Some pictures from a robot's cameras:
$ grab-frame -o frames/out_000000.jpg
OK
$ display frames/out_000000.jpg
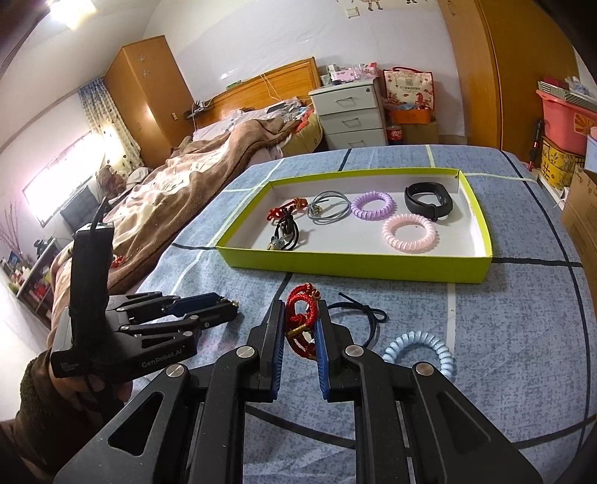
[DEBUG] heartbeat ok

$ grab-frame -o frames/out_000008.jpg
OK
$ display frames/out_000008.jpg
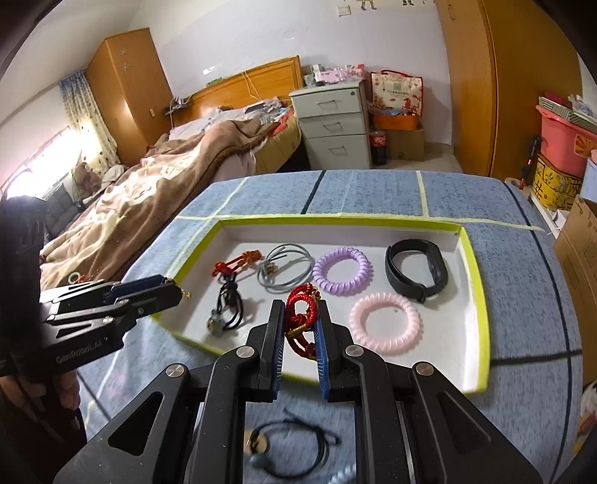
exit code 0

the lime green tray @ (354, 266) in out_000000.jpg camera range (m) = 0.188
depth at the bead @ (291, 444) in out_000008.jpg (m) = 0.115
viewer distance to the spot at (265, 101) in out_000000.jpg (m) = 1.644
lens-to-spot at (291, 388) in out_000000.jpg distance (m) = 0.147
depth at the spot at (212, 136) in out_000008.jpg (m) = 0.850
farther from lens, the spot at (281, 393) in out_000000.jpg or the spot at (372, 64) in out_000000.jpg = spot at (372, 64) in out_000000.jpg
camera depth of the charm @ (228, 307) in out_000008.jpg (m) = 0.202
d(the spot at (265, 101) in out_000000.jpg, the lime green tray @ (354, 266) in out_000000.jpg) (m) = 1.964
